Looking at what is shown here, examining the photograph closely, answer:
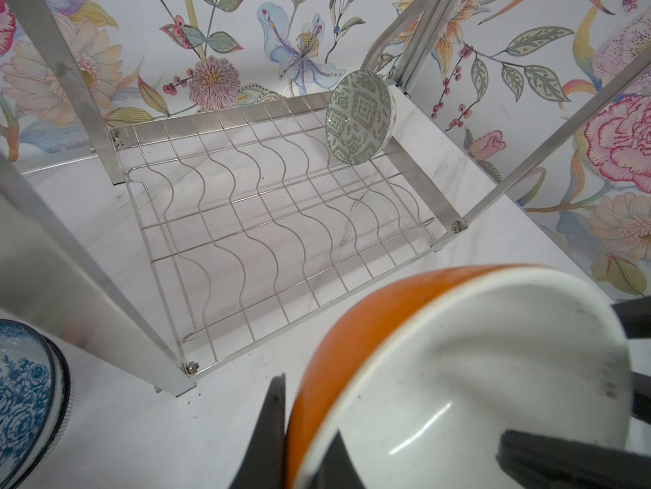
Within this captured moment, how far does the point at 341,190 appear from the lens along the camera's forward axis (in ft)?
1.407

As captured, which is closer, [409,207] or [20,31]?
[20,31]

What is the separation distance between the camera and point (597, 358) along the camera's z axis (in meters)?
0.099

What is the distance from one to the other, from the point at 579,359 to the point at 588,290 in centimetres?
2.8

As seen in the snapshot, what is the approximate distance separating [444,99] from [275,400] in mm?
724

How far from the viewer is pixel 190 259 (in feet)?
1.014

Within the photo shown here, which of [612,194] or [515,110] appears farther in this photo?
[515,110]

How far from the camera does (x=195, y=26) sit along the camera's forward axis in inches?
13.98

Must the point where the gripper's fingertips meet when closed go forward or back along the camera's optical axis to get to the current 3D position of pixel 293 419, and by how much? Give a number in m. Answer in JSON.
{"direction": "back", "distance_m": 0.022}

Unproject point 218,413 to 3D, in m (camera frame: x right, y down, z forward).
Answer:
(-0.104, 0.151, 0.256)

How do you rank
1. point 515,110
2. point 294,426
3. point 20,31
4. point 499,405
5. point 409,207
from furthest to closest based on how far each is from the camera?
point 515,110 > point 409,207 > point 20,31 > point 499,405 > point 294,426

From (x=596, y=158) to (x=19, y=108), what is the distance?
84.0cm

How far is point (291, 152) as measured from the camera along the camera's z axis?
0.439 metres

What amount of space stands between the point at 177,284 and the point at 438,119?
0.659m

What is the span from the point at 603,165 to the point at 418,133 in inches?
11.37

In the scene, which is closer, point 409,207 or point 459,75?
point 409,207

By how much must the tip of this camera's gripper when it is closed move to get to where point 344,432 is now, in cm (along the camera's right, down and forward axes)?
(1.8, 2.7, 2.5)

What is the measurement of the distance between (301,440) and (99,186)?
0.399 metres

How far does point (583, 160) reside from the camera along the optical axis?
51.3 centimetres

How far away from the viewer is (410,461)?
0.129 metres

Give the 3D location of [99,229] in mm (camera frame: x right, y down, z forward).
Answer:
(-268, -17, 296)

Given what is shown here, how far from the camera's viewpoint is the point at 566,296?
91 mm

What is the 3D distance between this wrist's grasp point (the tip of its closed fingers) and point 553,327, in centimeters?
8.8

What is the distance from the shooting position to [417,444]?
131 mm

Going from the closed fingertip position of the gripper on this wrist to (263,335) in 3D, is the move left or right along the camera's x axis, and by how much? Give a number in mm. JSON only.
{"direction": "left", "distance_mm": 60}

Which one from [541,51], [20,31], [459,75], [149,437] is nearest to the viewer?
[149,437]

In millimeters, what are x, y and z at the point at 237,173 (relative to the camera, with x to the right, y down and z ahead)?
(-130, -97, 386)
